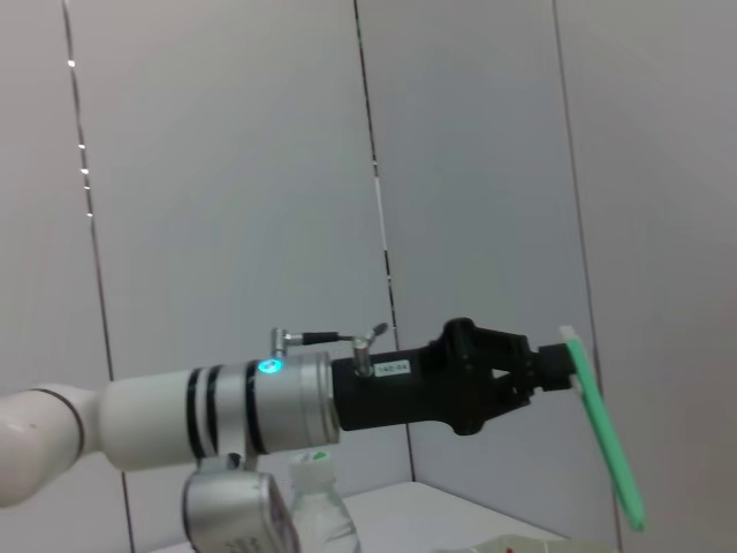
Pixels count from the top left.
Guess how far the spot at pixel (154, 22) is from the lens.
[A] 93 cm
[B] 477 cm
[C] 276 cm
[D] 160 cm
[A] 93 cm
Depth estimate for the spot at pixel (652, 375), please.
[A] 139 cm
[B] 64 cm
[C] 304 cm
[B] 64 cm
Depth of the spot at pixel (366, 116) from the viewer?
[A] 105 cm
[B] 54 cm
[A] 105 cm
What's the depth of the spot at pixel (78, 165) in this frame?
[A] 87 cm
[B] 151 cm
[A] 87 cm
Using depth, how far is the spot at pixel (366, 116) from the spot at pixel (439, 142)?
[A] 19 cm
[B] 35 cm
[A] 19 cm
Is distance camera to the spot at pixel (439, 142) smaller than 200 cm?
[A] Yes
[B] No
[A] Yes
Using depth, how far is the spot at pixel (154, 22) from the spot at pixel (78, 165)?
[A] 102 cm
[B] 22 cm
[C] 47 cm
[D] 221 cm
[B] 22 cm
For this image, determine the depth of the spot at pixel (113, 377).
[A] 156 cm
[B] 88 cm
[B] 88 cm
